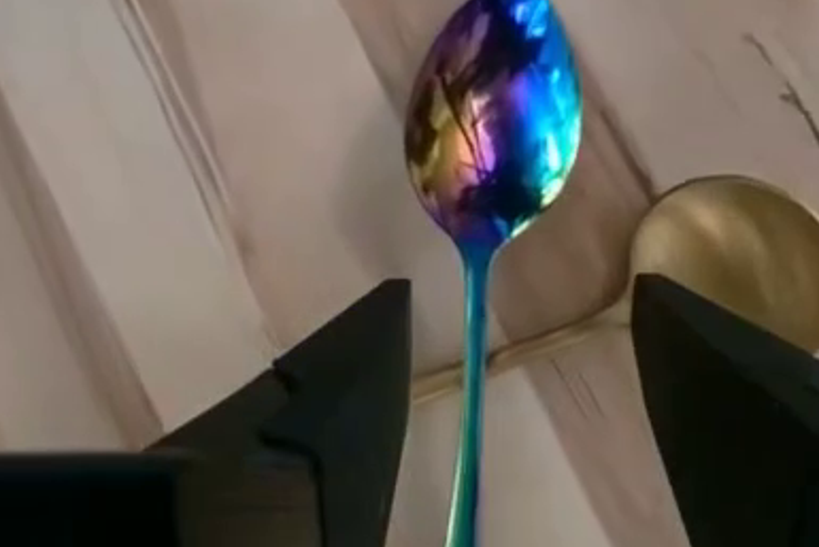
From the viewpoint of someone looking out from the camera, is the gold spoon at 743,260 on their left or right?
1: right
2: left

1: right

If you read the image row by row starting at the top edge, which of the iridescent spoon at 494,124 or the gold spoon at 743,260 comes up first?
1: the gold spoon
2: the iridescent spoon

2: the iridescent spoon

